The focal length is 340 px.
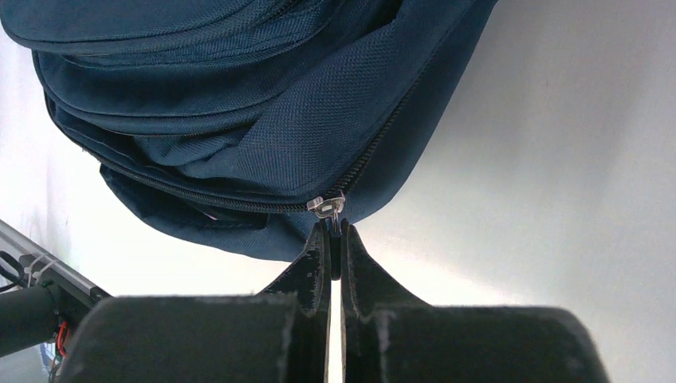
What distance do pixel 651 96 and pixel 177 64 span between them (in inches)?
7.65

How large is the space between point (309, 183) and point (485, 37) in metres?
0.11

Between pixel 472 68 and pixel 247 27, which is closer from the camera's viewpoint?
pixel 247 27

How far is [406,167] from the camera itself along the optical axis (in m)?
0.17

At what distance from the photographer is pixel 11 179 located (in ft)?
1.46

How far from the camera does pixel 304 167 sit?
0.12m

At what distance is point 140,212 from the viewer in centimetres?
18.4

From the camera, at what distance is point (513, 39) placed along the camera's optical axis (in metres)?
0.15

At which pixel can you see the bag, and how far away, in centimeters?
[240,120], 13.1 centimeters

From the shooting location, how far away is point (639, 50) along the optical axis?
0.14 m

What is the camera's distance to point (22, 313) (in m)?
0.35

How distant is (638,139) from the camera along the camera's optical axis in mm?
137

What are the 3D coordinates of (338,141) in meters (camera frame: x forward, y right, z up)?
(0.122, -0.001, 0.019)

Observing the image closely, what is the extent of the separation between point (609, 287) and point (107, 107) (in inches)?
9.48

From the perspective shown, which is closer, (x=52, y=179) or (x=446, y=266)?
(x=446, y=266)

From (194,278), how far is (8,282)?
0.33m

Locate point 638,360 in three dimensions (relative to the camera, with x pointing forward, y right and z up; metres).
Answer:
(0.142, 0.126, -0.070)

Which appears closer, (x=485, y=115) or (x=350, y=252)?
(x=350, y=252)
